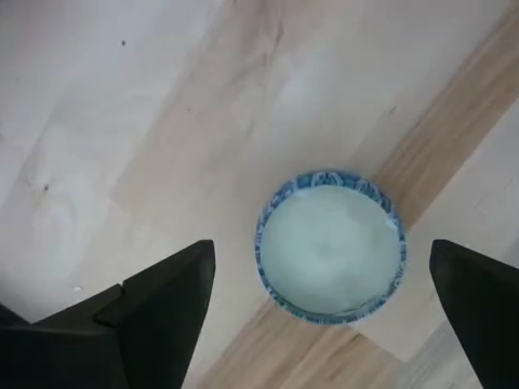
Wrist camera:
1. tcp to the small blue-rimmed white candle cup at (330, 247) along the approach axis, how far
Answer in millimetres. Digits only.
38
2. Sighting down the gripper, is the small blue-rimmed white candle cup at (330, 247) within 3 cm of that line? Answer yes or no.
Yes.
